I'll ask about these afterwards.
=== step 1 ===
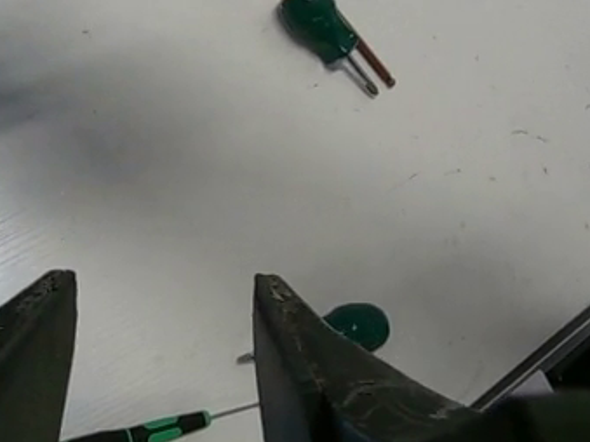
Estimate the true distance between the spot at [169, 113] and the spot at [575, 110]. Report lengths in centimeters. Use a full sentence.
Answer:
The Euclidean distance from the spot at [169, 113] to the spot at [575, 110] measures 35.7 centimeters.
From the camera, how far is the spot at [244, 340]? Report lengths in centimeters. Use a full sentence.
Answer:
In camera coordinates, the spot at [244, 340] has a depth of 42.7 centimeters.
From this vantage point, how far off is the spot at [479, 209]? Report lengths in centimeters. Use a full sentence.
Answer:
Along the camera's viewing axis, the spot at [479, 209] is 53.8 centimeters out.
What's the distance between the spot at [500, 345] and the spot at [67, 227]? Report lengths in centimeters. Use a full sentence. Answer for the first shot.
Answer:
Between the spot at [500, 345] and the spot at [67, 227], the distance is 32.1 centimeters.
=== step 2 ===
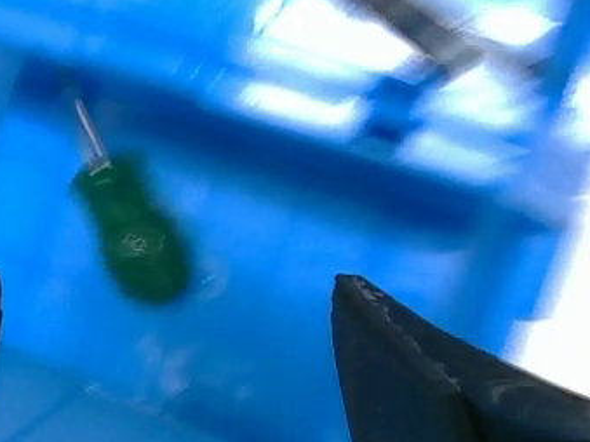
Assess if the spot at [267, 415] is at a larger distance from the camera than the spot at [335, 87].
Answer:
yep
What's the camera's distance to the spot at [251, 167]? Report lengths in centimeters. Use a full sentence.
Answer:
The z-distance from the camera to the spot at [251, 167] is 29.2 centimeters.
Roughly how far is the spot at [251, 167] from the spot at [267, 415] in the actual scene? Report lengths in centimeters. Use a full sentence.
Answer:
The Euclidean distance from the spot at [251, 167] to the spot at [267, 415] measures 10.6 centimeters.
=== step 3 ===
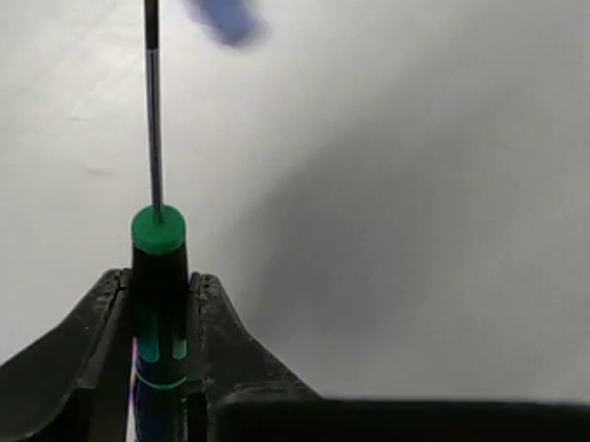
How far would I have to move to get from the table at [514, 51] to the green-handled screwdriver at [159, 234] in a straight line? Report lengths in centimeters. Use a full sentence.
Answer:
From the table at [514, 51] to the green-handled screwdriver at [159, 234] it is 16.9 centimeters.
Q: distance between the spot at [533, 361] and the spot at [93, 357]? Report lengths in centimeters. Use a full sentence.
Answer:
The distance of the spot at [533, 361] from the spot at [93, 357] is about 22.5 centimeters.
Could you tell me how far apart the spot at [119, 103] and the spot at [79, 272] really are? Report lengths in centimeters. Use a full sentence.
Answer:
Going straight from the spot at [119, 103] to the spot at [79, 272] covers 7.0 centimeters.
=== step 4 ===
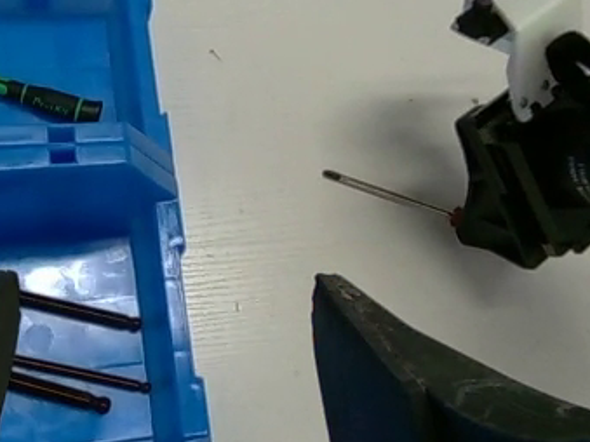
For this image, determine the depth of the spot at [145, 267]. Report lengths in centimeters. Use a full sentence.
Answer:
From the viewpoint of this photo, the spot at [145, 267] is 39.1 centimeters away.
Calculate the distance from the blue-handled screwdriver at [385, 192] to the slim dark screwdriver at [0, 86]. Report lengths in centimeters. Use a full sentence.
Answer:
The estimated distance from the slim dark screwdriver at [0, 86] to the blue-handled screwdriver at [385, 192] is 26.7 centimeters.
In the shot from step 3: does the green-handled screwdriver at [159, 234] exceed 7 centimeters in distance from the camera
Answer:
yep
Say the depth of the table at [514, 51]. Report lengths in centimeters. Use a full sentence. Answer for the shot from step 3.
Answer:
Measured from the camera, the table at [514, 51] is 25.3 centimeters away.
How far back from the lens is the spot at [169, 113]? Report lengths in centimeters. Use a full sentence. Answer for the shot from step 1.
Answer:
The spot at [169, 113] sits 43.4 centimeters from the camera.
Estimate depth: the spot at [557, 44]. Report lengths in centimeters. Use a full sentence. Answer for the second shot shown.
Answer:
The spot at [557, 44] appears at a camera distance of 26.8 centimeters.
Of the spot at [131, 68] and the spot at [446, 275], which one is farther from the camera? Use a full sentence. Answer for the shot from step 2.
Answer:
Of the spot at [446, 275] and the spot at [131, 68], the more remote from the camera is the spot at [446, 275].
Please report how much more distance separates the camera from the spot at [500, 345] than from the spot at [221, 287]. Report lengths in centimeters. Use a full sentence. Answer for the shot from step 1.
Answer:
The spot at [500, 345] sits deeper in the scene than the spot at [221, 287], by 9.4 centimeters.
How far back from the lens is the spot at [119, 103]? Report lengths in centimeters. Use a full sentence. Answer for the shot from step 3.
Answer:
The spot at [119, 103] appears at a camera distance of 25.0 centimeters.
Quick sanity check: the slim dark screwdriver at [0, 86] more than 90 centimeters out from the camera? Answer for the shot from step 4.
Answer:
nope
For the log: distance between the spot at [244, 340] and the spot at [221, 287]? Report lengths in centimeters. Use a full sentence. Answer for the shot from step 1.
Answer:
The Euclidean distance from the spot at [244, 340] to the spot at [221, 287] measures 3.5 centimeters.
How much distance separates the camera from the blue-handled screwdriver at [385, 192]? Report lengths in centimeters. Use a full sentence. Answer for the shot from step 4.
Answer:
The camera is separated from the blue-handled screwdriver at [385, 192] by 49.1 centimeters.
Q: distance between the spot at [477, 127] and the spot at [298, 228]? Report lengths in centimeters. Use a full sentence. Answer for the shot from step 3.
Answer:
In the real scene, the spot at [477, 127] and the spot at [298, 228] are separated by 7.4 centimeters, point to point.
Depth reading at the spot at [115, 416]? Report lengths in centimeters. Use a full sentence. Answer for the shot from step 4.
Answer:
The depth of the spot at [115, 416] is 38.1 centimeters.
